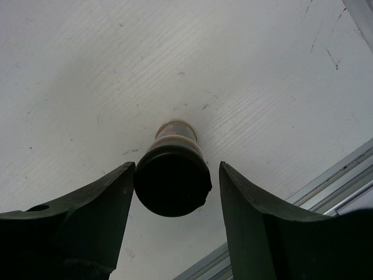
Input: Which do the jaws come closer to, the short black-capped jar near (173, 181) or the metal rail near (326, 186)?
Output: the short black-capped jar
